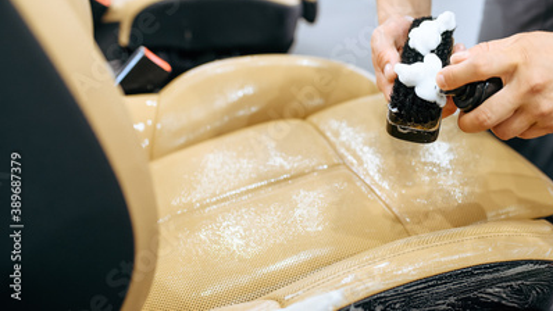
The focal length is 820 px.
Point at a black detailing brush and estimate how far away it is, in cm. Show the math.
Location: (414, 107)
Opposite edges: (407, 140), (431, 17)
Size in the image = √((431 − 407)² + (140 − 17)²) = 125 px
Real size ≈ 12.0 cm
Depth = focal length × real size / size in the image = 820 × 12.0 / 125 = 78.7 cm
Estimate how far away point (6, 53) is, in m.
0.533
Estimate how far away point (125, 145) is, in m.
0.579
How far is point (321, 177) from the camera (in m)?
0.882
